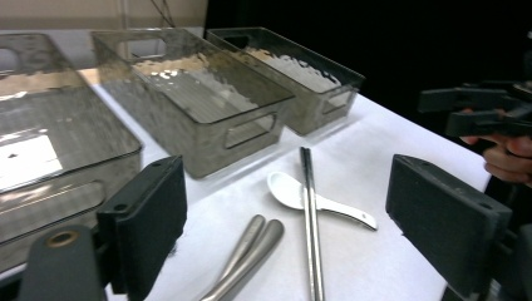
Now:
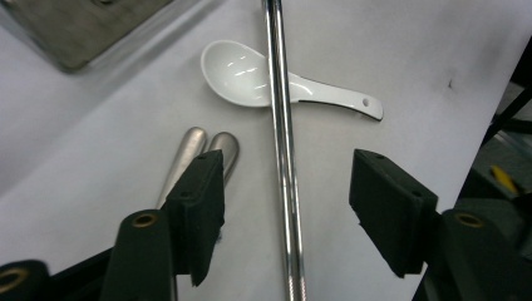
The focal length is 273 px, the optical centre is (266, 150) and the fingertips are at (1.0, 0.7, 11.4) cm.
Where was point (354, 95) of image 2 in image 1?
[356, 211]
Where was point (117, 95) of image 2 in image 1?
[217, 193]
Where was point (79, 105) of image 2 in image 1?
[197, 195]
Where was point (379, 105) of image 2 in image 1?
[374, 220]
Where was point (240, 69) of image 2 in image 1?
[287, 188]
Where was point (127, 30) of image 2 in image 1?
[227, 164]
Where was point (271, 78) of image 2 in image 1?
[305, 194]
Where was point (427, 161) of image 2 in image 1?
[413, 262]
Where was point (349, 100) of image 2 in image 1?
[353, 213]
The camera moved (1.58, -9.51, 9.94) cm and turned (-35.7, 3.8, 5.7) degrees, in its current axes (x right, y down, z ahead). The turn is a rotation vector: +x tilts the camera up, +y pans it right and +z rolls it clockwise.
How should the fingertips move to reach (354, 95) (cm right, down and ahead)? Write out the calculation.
Same point in image 1: (356, 211)
Lens distortion: small
Without the rotation = (356, 211) rotated by (35.7, -3.8, -5.7) degrees = (338, 25)
Shift in y = 25 - 95 = -70 px
Pixels from centre = 25 - 150 = -125 px
Depth = (focal length * move down - pixels from centre * move ahead) / shift = (273 * (-9.51) - (-125) * 9.94) / (-70) = (-2596.23 - (-1242.5)) / (-70) = -1353.73 / (-70) = 19.3 cm
Right of the camera = (x - centre x) * depth / focal length = (354 - 266) * 19.3 / 273 = 6.2 cm
Down from the camera = (y - centre y) * depth / focal length = (95 - 150) * 19.3 / 273 = -3.9 cm
From the fingertips = (right, down, depth) - fingertips = (6.2, -3.9, 19.3) - (1.0, 0.7, 11.4) = (5.2, -4.6, 7.9) cm
If I closed now, would that point be between the fingertips? no
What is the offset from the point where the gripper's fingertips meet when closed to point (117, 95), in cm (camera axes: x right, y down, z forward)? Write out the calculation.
Same point in image 1: (217, 193)
Lens distortion: small
Without the rotation = (217, 193) rotated by (35.7, -3.8, -5.7) degrees = (187, 19)
Shift in y = 19 - 95 = -76 px
Pixels from centre = 19 - 150 = -131 px
Depth = (focal length * move down - pixels from centre * move ahead) / shift = (273 * (-9.51) - (-131) * 9.94) / (-76) = (-2596.23 - (-1302.14)) / (-76) = -1294.09 / (-76) = 17.0 cm
Right of the camera = (x - centre x) * depth / focal length = (117 - 266) * 17.0 / 273 = -9.3 cm
Down from the camera = (y - centre y) * depth / focal length = (95 - 150) * 17.0 / 273 = -3.4 cm
From the fingertips = (right, down, depth) - fingertips = (-9.3, -3.4, 17.0) - (1.0, 0.7, 11.4) = (-10.3, -4.1, 5.6) cm
If I closed now, would that point be between the fingertips? no
